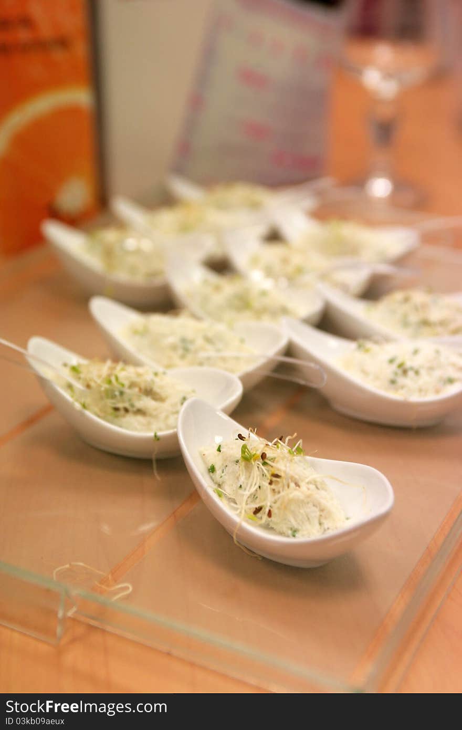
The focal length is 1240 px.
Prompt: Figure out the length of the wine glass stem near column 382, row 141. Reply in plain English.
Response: End to end, the wine glass stem near column 382, row 141 spans about 8.3 centimeters.

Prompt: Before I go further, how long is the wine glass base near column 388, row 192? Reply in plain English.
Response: Based on the photo, the length of the wine glass base near column 388, row 192 is estimated at 6.6 centimeters.

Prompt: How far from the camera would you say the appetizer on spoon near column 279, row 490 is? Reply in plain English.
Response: In this image, the depth of the appetizer on spoon near column 279, row 490 is roughly 52.8 centimeters.

